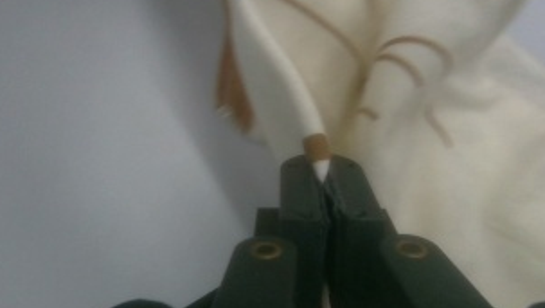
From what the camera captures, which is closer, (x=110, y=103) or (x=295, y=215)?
(x=295, y=215)

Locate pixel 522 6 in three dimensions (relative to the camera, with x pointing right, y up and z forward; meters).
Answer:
(0.122, 0.072, 0.188)

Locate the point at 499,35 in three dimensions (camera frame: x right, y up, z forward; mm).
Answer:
(104, 55, 177)

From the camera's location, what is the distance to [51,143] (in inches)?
5.31

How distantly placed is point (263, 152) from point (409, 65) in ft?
0.199

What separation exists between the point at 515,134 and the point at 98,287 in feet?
0.556

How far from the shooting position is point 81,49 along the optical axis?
14.9 centimetres

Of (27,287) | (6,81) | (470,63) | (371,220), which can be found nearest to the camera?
(371,220)

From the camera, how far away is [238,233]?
0.133 metres

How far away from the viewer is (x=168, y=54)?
0.154 m

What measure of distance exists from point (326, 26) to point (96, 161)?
0.095 meters

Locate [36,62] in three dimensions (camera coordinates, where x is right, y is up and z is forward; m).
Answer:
(-0.086, 0.033, 0.145)

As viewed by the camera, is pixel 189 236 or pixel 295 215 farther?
pixel 189 236

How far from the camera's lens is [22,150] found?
5.22 inches

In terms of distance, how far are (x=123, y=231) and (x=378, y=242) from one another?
88mm

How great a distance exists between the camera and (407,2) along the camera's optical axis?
14.3cm

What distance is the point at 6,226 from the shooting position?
123 mm

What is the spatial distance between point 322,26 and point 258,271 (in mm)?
108

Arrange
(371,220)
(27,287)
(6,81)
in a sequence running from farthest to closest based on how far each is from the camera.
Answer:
(6,81) → (27,287) → (371,220)

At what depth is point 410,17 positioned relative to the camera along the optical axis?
0.465ft

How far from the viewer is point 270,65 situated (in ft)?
0.388

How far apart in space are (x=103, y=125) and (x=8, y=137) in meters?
0.030

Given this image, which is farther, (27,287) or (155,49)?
(155,49)
